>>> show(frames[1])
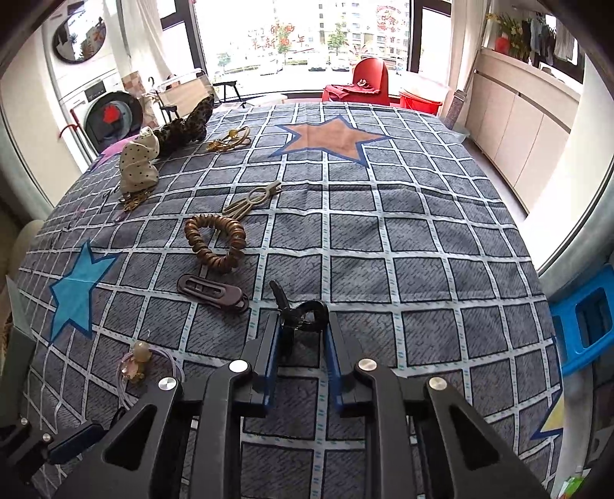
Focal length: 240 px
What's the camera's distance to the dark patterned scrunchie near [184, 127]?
About 10.2 inches

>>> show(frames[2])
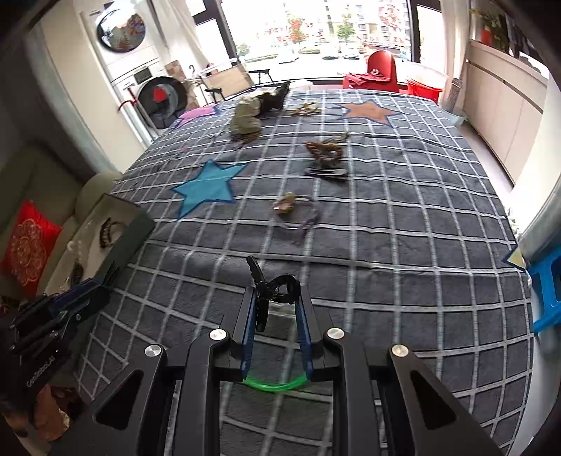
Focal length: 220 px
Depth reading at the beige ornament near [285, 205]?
About 9.2 inches

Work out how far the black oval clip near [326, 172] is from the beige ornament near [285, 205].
About 3.0 inches

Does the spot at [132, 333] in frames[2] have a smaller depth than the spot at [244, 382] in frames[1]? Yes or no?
No

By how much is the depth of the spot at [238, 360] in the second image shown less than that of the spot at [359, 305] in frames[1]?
2.6 inches

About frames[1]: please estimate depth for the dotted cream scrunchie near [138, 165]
About 8.6 inches

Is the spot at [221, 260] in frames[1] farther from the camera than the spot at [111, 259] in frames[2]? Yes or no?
No

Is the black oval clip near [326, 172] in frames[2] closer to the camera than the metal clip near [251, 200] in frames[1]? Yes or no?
No

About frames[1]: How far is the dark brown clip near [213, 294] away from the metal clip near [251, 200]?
About 3.5 inches

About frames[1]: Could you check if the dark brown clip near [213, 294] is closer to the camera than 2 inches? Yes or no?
No

